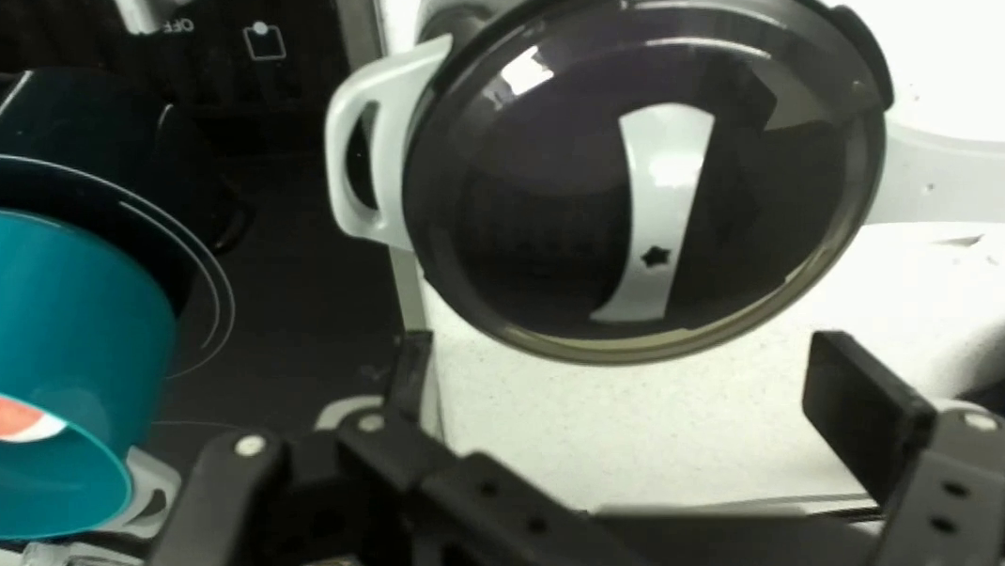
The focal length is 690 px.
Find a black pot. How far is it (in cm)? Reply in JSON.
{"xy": [83, 154], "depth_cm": 24.3}
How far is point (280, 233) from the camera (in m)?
0.28
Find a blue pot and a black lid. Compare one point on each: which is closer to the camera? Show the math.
Blue pot: pixel (28, 314), depth ≈ 22.3 cm
Black lid: pixel (675, 82), depth ≈ 13.6 cm
Compare the depths: 13.6 < 22.3
Closer to the camera: black lid
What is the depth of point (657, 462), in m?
0.45
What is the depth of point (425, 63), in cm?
14.9
